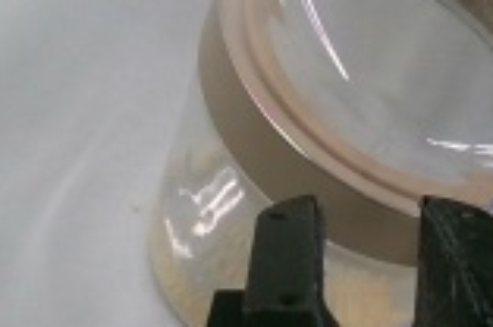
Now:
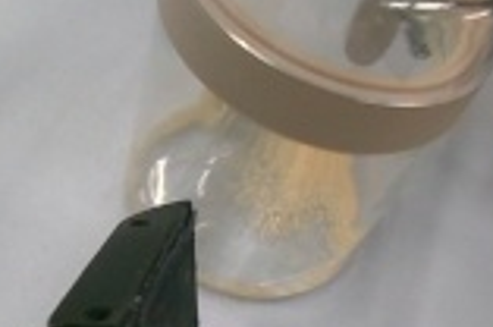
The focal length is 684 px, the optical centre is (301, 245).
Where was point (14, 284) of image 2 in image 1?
[87, 186]
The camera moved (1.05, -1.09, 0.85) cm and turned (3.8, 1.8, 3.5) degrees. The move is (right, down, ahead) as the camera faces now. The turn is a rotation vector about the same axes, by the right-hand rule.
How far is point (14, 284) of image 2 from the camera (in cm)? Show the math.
Match in image 1: (87, 186)
Lens distortion: small
Corrected for the turn = (87, 186) rotated by (-3.8, -1.8, -3.5) degrees = (62, 245)
Disparity in x = 62 - 14 = 48 px
Pixels from centre = 62 - 301 = -239 px
Depth = (focal length × move right - pixels from centre × move ahead) / disparity = (684 × 1.05 - (-239) × 0.85) / 48 = (718.2 - (-203.15)) / 48 = 921.35 / 48 = 19.2 cm
